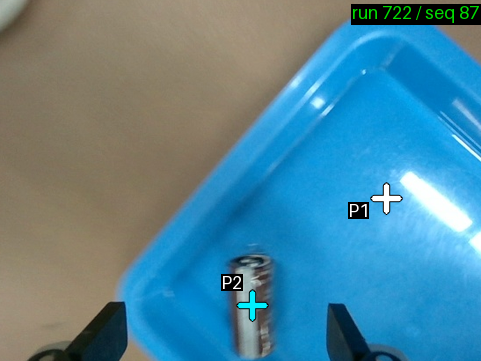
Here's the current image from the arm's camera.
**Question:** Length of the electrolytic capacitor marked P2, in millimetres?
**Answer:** About 67 mm.

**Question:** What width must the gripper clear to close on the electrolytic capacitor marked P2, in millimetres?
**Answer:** About 25 mm.

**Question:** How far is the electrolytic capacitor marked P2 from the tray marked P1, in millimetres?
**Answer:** About 109 mm.

